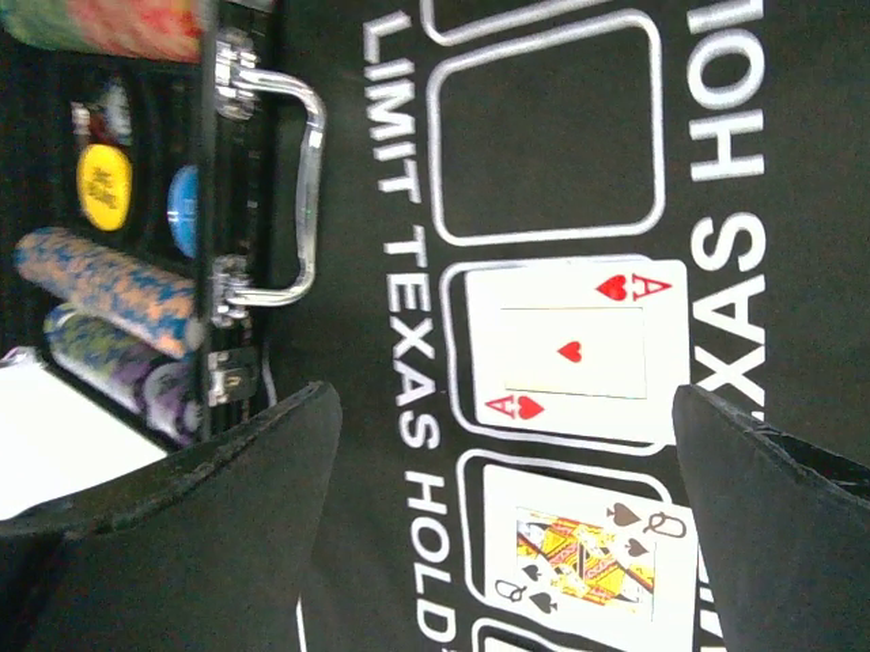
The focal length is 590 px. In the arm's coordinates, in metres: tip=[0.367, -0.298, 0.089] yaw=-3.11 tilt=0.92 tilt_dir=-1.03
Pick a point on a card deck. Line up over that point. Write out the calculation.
Card deck: at (579, 325)
Where the gripper would land: (611, 356)
Error right in the image ≈ -0.012 m
Error up in the image ≈ 0.011 m
Image right, in the arm's axes = (cos(yaw), sin(yaw)) = (cos(-3.11), sin(-3.11)) = (-1.000, -0.032)
Image up, in the arm's axes = (-sin(yaw), cos(yaw)) = (0.032, -1.000)
Move = error right * image right + error up * image up = -0.012 * (-1.000, -0.032) + 0.011 * (0.032, -1.000) = (0.012, -0.011) m
Goal = tip + move = (0.367, -0.298) + (0.012, -0.011) = (0.379, -0.309) m
Distance to move = sqrt(0.012^2 + (-0.011)^2) = 0.016 m
Lined up already (within 0.02 m)? 0.016 < 0.02, so yes
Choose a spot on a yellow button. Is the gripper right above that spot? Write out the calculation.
Yellow button: at (103, 166)
Where the gripper would land: (611, 356)
Error right in the image ≈ -0.309 m
Error up in the image ≈ 0.091 m
Image right, in the arm's axes = (cos(yaw), sin(yaw)) = (cos(-3.11), sin(-3.11)) = (-1.000, -0.032)
Image up, in the arm's axes = (-sin(yaw), cos(yaw)) = (0.032, -1.000)
Move = error right * image right + error up * image up = -0.309 * (-1.000, -0.032) + 0.091 * (0.032, -1.000) = (0.312, -0.081) m
Goal = tip + move = (0.367, -0.298) + (0.312, -0.081) = (0.679, -0.379) m
Distance to move = sqrt(0.312^2 + (-0.081)^2) = 0.322 m
Lined up (within 0.02 m)? 0.322 >= 0.02, so no
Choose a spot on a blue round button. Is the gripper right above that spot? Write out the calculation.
Blue round button: at (180, 224)
Where the gripper would land: (611, 356)
Error right in the image ≈ -0.229 m
Error up in the image ≈ 0.054 m
Image right, in the arm's axes = (cos(yaw), sin(yaw)) = (cos(-3.11), sin(-3.11)) = (-1.000, -0.032)
Image up, in the arm's axes = (-sin(yaw), cos(yaw)) = (0.032, -1.000)
Move = error right * image right + error up * image up = -0.229 * (-1.000, -0.032) + 0.054 * (0.032, -1.000) = (0.231, -0.047) m
Goal = tip + move = (0.367, -0.298) + (0.231, -0.047) = (0.598, -0.345) m
Distance to move = sqrt(0.231^2 + (-0.047)^2) = 0.236 m
Lined up (within 0.02 m)? 0.236 >= 0.02, so no
